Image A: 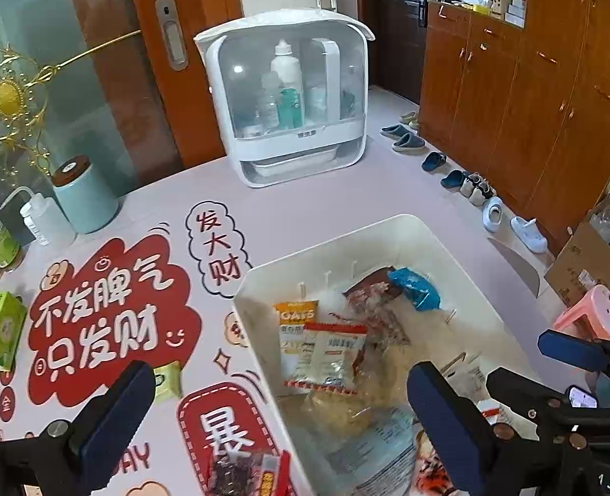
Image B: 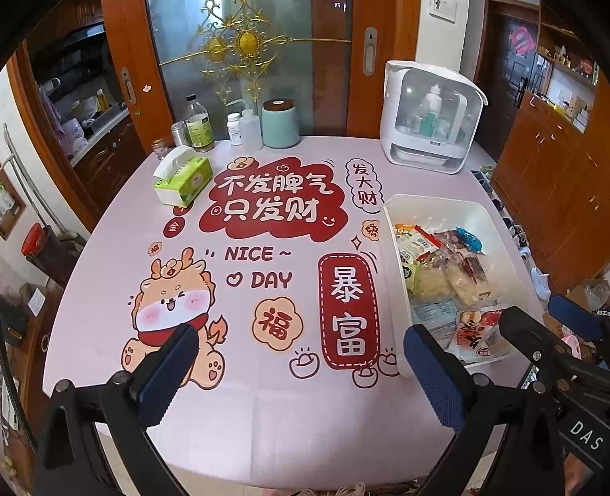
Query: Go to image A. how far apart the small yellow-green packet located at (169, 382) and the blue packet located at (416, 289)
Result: 31.3 cm
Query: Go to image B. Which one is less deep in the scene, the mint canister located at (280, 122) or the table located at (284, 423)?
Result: The table
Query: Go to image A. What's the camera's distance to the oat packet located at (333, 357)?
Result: 28.8 cm
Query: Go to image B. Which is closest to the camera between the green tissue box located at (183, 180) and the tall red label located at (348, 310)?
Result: The tall red label
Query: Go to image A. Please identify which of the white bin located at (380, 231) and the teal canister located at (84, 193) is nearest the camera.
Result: The white bin
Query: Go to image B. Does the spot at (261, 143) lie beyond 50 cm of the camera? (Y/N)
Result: Y
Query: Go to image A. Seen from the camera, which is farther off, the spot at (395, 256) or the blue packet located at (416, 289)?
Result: The spot at (395, 256)
